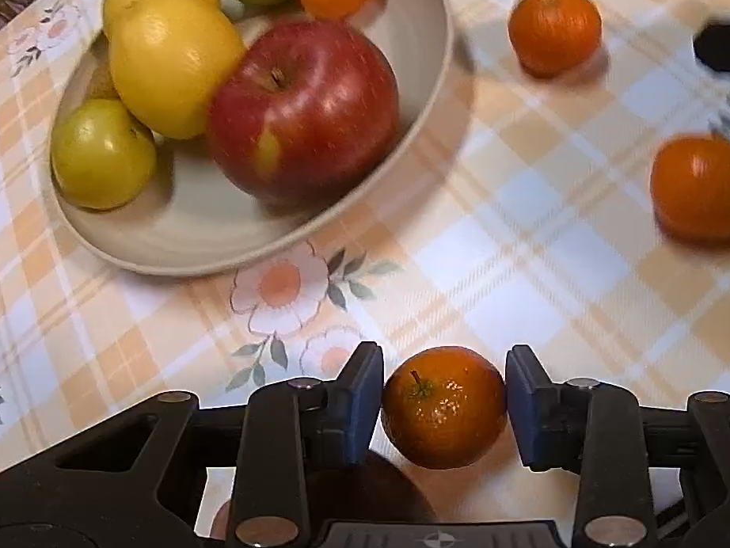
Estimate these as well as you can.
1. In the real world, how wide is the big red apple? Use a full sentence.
The width across the big red apple works out to 5.8 cm.
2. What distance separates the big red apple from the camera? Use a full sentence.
The photo places the big red apple at a depth of 17.5 cm.
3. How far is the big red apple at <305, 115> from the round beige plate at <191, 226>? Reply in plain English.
Straight-line distance, the big red apple at <305, 115> to the round beige plate at <191, 226>: 8.7 cm.
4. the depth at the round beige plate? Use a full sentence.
Seen from the camera, the round beige plate lies at a depth of 22.8 cm.
